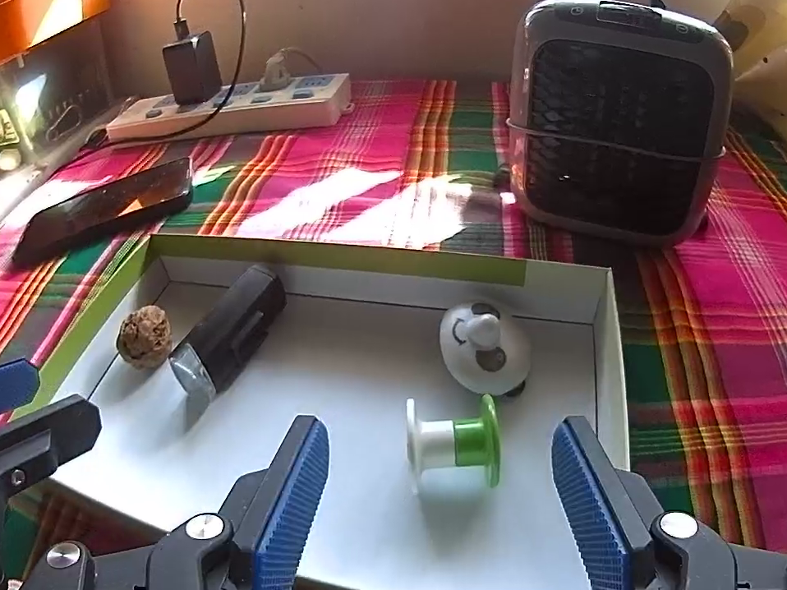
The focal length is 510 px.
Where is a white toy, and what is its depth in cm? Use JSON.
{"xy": [482, 343], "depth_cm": 19.6}
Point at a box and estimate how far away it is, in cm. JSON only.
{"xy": [455, 547], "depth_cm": 15.8}
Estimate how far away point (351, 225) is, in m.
0.297
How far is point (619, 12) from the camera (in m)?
0.202
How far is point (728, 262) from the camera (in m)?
0.266
